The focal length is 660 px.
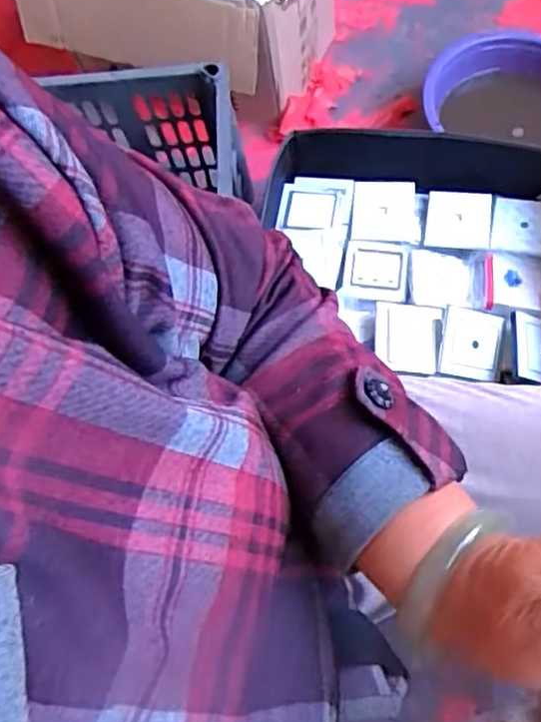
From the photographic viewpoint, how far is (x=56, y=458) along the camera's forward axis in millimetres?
230

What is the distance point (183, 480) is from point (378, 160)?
70.5 centimetres

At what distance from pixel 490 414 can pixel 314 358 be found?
6.04 inches

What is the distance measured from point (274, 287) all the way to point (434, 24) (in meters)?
1.08

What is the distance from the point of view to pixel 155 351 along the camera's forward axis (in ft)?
0.88

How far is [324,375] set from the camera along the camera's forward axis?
0.34 meters

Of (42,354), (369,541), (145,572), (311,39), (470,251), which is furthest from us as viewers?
(311,39)

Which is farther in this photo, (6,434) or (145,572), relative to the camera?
(145,572)

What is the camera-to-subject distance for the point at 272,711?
0.974ft

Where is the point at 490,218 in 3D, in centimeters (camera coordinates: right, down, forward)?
(30.2, -19.6, 86.5)

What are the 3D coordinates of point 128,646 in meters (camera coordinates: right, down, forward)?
(-0.045, 0.091, 0.238)

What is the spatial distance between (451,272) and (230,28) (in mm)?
443

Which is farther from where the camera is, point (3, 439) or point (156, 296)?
point (156, 296)

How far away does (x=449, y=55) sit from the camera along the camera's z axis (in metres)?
0.98

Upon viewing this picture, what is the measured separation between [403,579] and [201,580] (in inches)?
3.60

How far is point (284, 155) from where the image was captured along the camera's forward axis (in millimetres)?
891

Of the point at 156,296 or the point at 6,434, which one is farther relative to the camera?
the point at 156,296

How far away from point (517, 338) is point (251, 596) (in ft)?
2.05

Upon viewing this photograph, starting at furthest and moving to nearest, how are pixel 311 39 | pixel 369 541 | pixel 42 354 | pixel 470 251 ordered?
pixel 311 39 → pixel 470 251 → pixel 369 541 → pixel 42 354

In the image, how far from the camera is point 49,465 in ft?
0.75

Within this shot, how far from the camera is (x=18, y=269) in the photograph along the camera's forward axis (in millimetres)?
224

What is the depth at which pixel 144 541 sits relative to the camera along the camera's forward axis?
0.839ft

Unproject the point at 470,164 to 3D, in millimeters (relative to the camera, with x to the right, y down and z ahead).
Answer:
(268, -264, 840)
